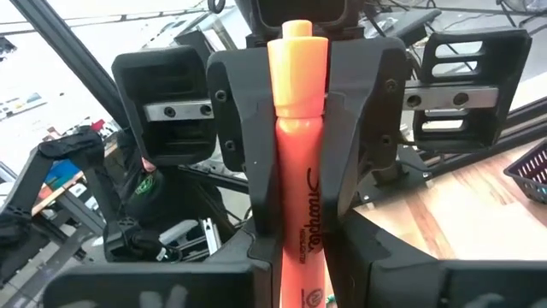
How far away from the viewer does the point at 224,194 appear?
0.620 m

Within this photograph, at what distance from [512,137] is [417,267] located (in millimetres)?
538

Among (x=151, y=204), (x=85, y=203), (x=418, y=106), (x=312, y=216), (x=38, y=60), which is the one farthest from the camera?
(x=38, y=60)

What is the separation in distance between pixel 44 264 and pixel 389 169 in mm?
3545

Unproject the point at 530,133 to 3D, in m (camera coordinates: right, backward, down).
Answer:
(0.399, -0.428, -0.033)

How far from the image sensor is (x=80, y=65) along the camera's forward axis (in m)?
0.436

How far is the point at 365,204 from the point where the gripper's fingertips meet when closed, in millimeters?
444

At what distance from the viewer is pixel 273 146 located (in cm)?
8.4

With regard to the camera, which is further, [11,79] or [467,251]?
[11,79]

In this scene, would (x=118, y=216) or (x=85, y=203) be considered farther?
(x=85, y=203)

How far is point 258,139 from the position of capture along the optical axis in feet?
0.282

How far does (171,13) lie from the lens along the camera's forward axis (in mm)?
3722

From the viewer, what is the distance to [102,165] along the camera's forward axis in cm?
65.4

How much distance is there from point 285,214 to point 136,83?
0.108 m

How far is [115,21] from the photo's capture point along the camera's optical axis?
3464mm

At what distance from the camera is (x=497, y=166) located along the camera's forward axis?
0.431m

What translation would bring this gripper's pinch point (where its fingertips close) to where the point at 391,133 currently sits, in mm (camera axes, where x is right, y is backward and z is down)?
(49, -32, -29)

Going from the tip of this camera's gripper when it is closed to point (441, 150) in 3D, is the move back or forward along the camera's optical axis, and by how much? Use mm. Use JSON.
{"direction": "forward", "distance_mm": 34}

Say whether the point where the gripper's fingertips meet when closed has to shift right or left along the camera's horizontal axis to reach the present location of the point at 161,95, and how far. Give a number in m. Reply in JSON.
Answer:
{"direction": "left", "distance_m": 0.070}

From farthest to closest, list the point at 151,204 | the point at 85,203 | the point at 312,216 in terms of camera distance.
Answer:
the point at 85,203 → the point at 151,204 → the point at 312,216

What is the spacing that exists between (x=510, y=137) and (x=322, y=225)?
0.518m

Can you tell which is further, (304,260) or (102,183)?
(102,183)

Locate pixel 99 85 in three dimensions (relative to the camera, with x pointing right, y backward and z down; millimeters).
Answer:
(-287, -450, -113)

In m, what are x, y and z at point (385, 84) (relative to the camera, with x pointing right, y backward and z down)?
(0.052, -0.130, -0.033)

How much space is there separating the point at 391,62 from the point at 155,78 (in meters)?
0.114

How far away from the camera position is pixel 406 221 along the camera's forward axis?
1.446ft

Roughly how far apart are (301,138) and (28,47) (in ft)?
15.879
